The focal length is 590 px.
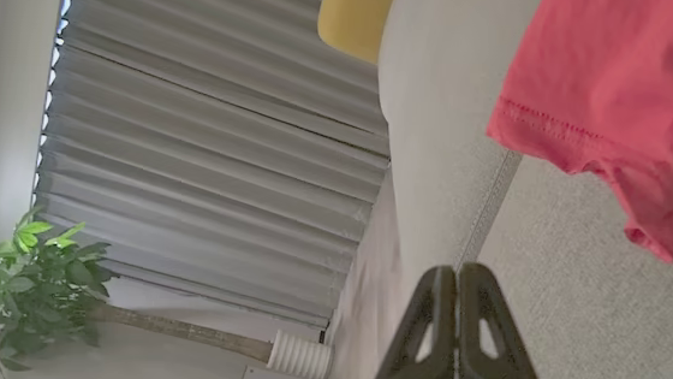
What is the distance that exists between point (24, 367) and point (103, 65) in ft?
5.691

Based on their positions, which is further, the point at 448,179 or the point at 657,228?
the point at 448,179

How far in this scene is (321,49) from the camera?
12.061 feet

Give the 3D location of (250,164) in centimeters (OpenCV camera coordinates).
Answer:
(-52.5, -15.3, 395.2)

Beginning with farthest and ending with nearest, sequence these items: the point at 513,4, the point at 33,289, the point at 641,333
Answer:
the point at 33,289
the point at 513,4
the point at 641,333

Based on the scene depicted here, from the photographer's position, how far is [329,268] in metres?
4.137

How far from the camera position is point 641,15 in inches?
6.83

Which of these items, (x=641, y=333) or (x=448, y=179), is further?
(x=448, y=179)

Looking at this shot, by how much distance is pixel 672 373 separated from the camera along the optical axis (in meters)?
0.169

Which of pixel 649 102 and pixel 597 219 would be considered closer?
pixel 649 102

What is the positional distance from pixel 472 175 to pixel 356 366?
2316mm

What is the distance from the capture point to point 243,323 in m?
4.122

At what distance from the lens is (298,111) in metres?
3.812

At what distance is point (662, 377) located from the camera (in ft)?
0.568

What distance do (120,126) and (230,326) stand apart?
1411 millimetres

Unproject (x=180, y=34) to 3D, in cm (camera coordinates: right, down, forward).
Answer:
(-87.1, -88.6, 372.4)

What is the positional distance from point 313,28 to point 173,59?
2.749ft

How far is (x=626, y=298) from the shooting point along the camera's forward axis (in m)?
0.204

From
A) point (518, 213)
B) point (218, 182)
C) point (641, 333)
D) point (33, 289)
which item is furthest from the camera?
point (218, 182)

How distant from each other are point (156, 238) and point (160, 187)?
0.365 metres

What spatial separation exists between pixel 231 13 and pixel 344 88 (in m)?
0.752

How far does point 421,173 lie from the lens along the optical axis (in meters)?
0.781

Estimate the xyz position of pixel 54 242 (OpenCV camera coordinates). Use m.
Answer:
(-1.509, 0.299, 3.543)
